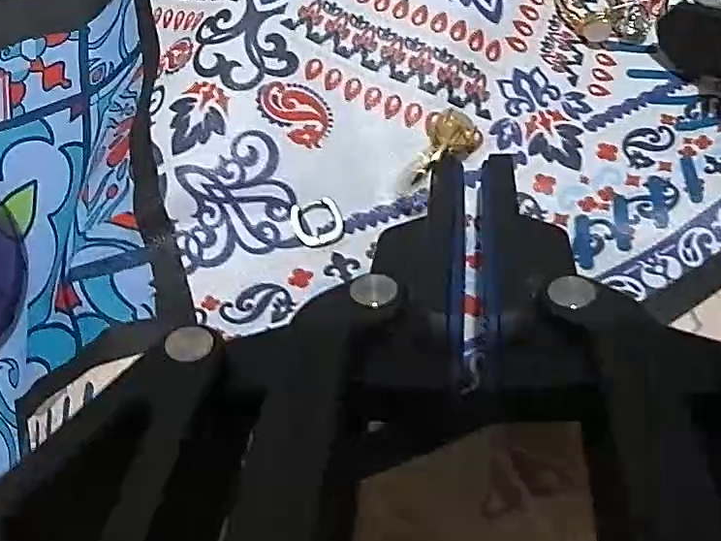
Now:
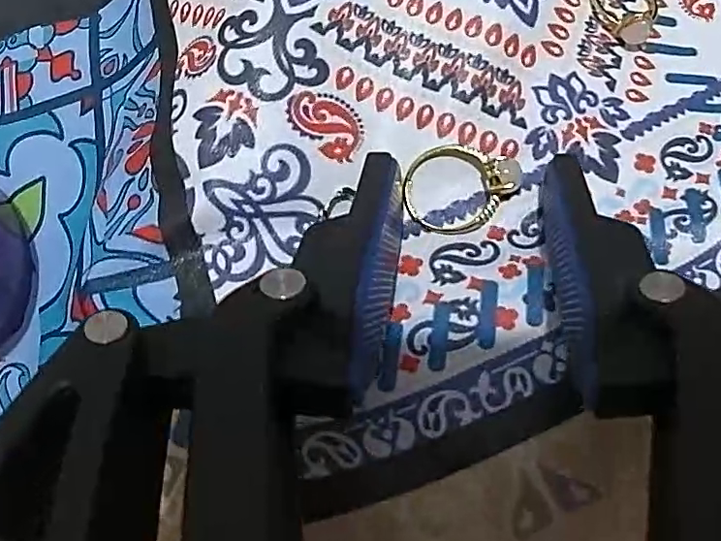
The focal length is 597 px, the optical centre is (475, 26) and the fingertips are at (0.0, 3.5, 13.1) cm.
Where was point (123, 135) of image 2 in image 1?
[106, 133]
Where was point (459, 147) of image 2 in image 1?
[426, 136]
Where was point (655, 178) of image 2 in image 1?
[618, 166]
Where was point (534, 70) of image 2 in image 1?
[498, 64]
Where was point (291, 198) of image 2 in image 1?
[260, 182]
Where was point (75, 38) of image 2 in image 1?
[65, 49]
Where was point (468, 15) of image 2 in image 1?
[433, 11]
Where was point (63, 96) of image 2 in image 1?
[54, 104]
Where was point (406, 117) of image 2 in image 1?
[374, 107]
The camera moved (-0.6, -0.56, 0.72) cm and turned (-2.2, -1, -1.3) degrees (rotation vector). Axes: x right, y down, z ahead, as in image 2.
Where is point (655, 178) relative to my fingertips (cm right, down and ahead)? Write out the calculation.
In image 1: (618, 166)
Lens distortion: too large to triangulate
Depth ≈ 12.5 cm
Right of the camera ≈ 4.0 cm
Down from the camera ≈ 3.4 cm
From the fingertips = (right, down, depth) − fingertips = (4.0, 3.4, 12.5) − (0.0, 3.5, 13.1) = (4.0, -0.1, -0.6) cm
Would the fingertips close on that exact spot? maybe
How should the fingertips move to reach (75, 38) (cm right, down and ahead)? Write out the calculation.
In image 1: (65, 49)
Lens distortion: large, but it mostly cancels out here
With the camera's turn undone = (65, 49) rotated by (2.2, 1, 1.3) degrees = (80, 17)
Shift in y = 17 − 38 = -21 px
Pixels from centre = 17 − 26 = -9 px
Depth = (focal length × move down − pixels from centre × move ahead) / shift = (597 × (-0.56) − (-9) × 0.72) / (-21) = (-334.32 − (-6.48)) / (-21) = -327.84 / (-21) = 15.6 cm
Right of the camera ≈ -12.5 cm
Down from the camera ≈ 0.4 cm
From the fingertips = (right, down, depth) − fingertips = (-12.5, 0.4, 15.6) − (0.0, 3.5, 13.1) = (-12.5, -3.1, 2.5) cm
Would the fingertips close on that exact spot? no
